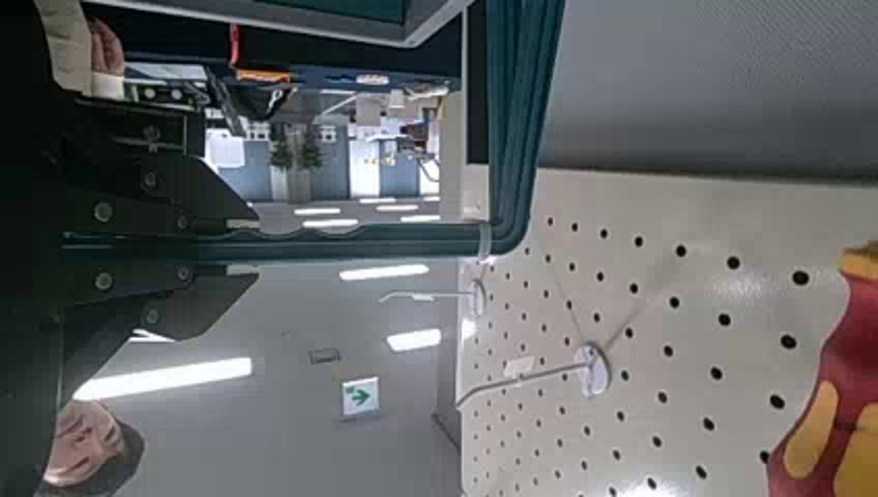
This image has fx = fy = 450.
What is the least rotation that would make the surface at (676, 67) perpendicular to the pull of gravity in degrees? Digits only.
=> 0
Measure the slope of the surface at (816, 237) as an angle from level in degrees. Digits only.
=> 1
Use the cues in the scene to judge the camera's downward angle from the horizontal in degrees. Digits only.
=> 23
